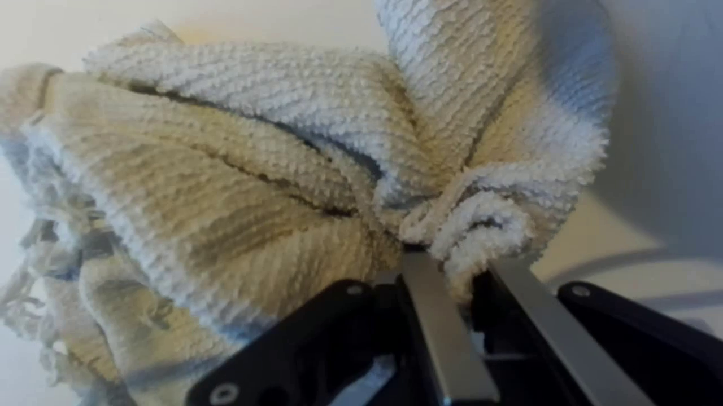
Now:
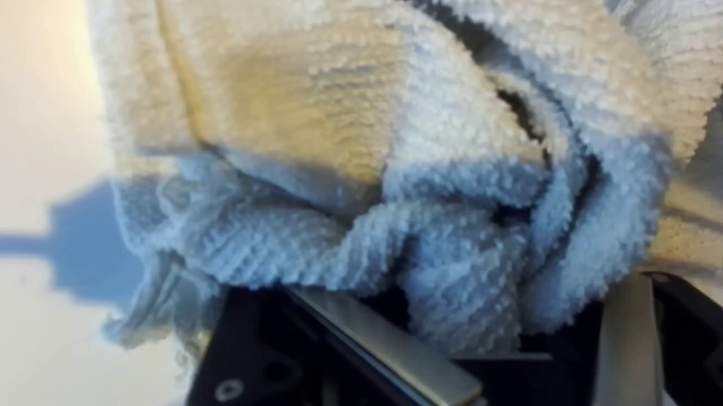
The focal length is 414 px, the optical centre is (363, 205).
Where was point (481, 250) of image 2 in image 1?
moved
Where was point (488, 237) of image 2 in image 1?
moved
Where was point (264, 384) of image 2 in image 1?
on the gripper
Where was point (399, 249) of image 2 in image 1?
moved
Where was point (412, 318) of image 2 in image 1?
on the gripper
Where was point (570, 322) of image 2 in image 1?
on the gripper
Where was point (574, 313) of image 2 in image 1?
on the gripper
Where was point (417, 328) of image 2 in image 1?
on the gripper
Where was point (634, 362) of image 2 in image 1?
on the gripper
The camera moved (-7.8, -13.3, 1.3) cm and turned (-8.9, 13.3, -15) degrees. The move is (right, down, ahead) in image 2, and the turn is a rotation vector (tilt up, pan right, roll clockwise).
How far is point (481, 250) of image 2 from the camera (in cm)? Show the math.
In image 1: it moved, so can't triangulate
Estimated depth ≈ 8.9 cm
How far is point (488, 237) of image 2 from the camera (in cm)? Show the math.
In image 1: it moved, so can't triangulate
Estimated depth ≈ 8.9 cm
